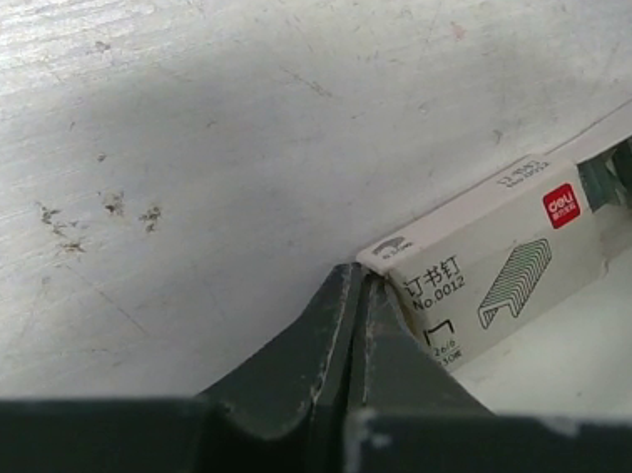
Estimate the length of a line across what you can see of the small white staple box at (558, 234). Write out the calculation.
Real span ≈ 3.3 cm
Edges: (517, 163), (586, 283)
Span in pixels = sqrt((586 - 517)^2 + (283 - 163)^2) = 138 px
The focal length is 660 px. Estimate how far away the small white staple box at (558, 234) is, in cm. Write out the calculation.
Distance = focal length * real span / span in pixels = 660 * 3.3 / 138 = 15.8 cm
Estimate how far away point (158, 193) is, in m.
0.134
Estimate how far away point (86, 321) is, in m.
0.133
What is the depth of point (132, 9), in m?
0.126
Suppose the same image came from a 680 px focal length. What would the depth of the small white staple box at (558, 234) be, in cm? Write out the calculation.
Distance = focal length * real span / span in pixels = 680 * 3.3 / 138 = 16.3 cm
